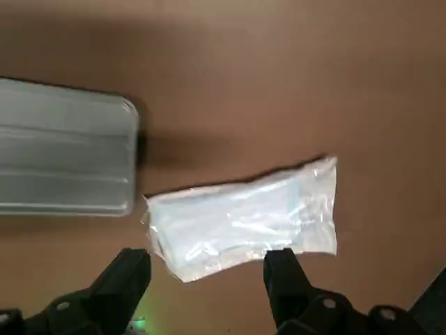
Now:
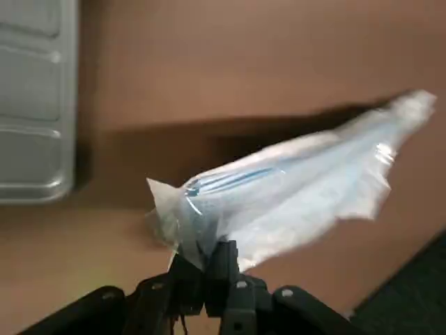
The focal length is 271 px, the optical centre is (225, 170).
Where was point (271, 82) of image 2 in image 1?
[230, 150]
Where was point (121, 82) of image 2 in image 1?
[152, 157]
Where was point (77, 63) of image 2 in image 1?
[133, 151]
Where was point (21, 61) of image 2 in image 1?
[112, 153]
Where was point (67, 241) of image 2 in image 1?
[127, 241]
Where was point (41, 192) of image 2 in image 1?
[116, 211]
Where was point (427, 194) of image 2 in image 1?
[394, 216]
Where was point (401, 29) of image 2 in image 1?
[304, 115]
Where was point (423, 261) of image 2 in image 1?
[437, 286]
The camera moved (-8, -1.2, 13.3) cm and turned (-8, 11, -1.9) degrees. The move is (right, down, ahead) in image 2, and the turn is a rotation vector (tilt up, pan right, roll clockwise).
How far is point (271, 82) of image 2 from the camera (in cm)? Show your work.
In image 1: (230, 150)
Lens distortion: small
Corrected for the turn = (230, 150) rotated by (8, -11, 1.9) degrees = (178, 110)
Shift in x = 178 − 271 = -93 px
Pixels from centre = 178 − 225 = -47 px
Depth = (focal length × move right − pixels from centre × move ahead) / shift = (271 × (-8) − (-47) × 13.3) / (-93) = (-2168 − (-625.1)) / (-93) = -1542.9 / (-93) = 16.6 cm
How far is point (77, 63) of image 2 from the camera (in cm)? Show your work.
In image 1: (133, 151)
Lens distortion: small
Corrected for the turn = (133, 151) rotated by (8, -11, 1.9) degrees = (69, 104)
Shift in y = 104 − 63 = 41 px
Pixels from centre = 104 − 170 = -66 px
Depth = (focal length × move down − pixels from centre × move ahead) / shift = (271 × (-1.2) − (-66) × 13.3) / 41 = (-325.2 − (-877.8)) / 41 = 552.6 / 41 = 13.5 cm
